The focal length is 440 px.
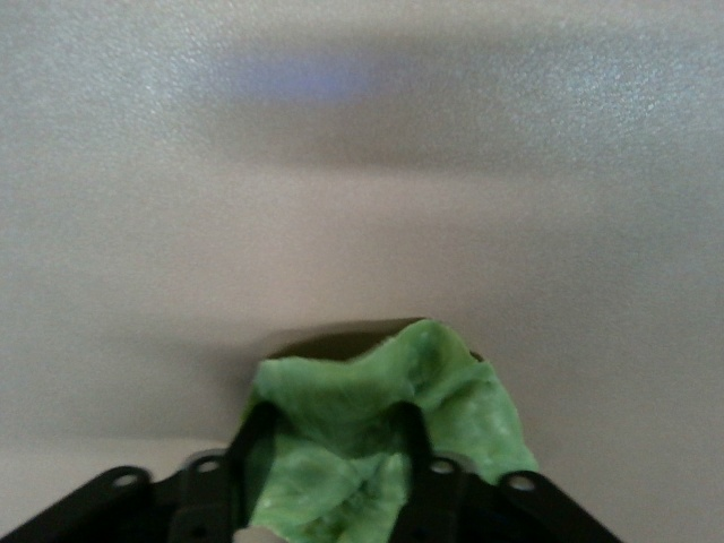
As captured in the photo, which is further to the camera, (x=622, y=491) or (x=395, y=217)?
(x=622, y=491)

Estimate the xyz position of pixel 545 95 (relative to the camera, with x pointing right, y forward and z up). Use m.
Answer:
(0.048, 0.116, 0.048)

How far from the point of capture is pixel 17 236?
0.125 meters

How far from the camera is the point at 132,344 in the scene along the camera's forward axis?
140 mm

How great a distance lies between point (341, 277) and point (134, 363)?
0.074 m

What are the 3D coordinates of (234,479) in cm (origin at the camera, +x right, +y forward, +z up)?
(-3.6, 11.9, -5.5)

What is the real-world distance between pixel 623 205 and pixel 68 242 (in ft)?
0.534

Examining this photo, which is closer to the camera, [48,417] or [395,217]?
[395,217]

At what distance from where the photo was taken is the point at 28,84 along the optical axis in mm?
110

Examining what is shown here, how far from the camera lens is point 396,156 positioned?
120 mm

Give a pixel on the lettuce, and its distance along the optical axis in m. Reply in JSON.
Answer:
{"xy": [385, 434], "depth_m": 0.143}

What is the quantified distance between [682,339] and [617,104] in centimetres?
8.4

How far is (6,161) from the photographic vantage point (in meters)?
0.117

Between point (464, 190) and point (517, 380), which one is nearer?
point (464, 190)

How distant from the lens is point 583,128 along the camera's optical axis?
0.392 feet

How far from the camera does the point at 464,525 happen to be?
104 millimetres

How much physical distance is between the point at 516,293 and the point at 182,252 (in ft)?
0.337

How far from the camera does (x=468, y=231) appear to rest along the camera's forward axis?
0.425ft
